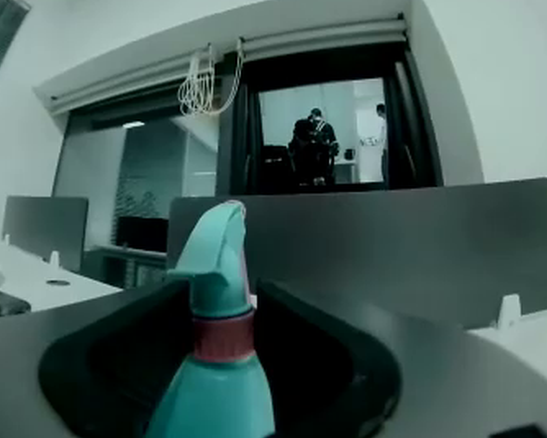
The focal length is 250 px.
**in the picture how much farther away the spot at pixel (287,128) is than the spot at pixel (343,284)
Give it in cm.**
~71.4 cm

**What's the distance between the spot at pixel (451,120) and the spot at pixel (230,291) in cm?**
~84.3 cm

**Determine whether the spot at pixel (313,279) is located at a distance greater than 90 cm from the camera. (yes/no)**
no

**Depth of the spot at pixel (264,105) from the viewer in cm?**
~117.5 cm

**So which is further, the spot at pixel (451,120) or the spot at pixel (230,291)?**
the spot at pixel (451,120)

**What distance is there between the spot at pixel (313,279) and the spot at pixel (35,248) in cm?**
~103.2 cm

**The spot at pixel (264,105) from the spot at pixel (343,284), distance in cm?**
~101.0 cm

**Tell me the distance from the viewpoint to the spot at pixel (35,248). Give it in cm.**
~73.0 cm

